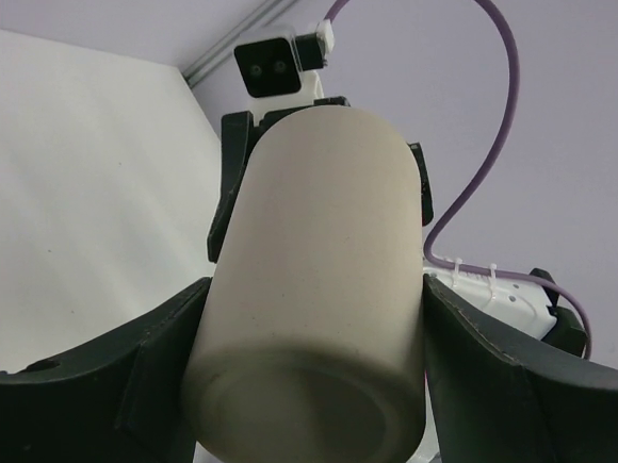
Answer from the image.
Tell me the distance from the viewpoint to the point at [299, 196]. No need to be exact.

About 13 cm

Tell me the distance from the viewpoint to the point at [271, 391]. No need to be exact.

About 10 cm

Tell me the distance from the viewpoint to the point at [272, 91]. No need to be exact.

About 30 cm

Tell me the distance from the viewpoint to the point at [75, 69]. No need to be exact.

About 60 cm

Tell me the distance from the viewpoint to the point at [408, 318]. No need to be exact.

About 11 cm

